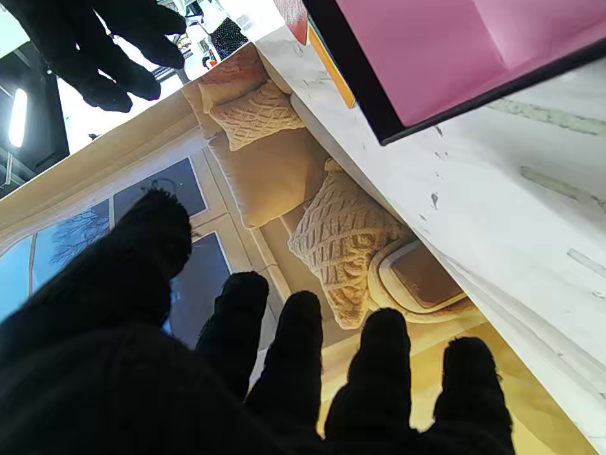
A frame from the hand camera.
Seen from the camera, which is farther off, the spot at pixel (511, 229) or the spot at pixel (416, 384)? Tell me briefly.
The spot at pixel (416, 384).
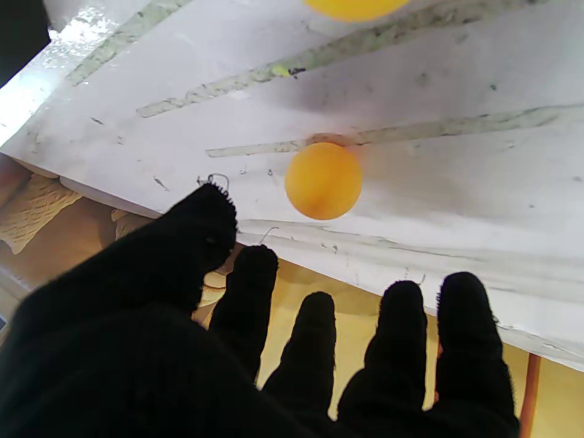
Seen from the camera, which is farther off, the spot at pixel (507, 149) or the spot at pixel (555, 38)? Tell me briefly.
The spot at pixel (507, 149).
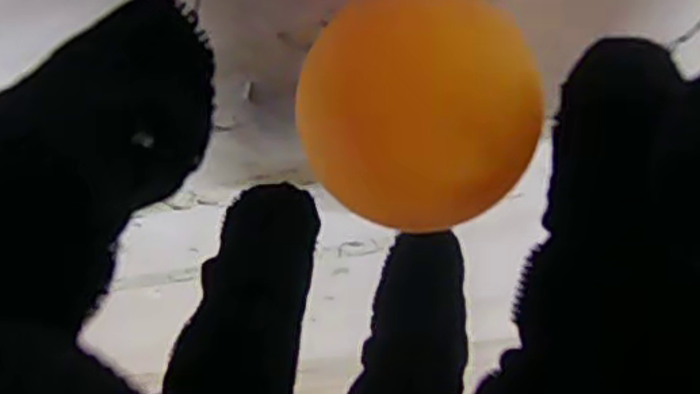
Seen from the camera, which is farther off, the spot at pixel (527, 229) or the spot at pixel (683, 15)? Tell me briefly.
The spot at pixel (527, 229).
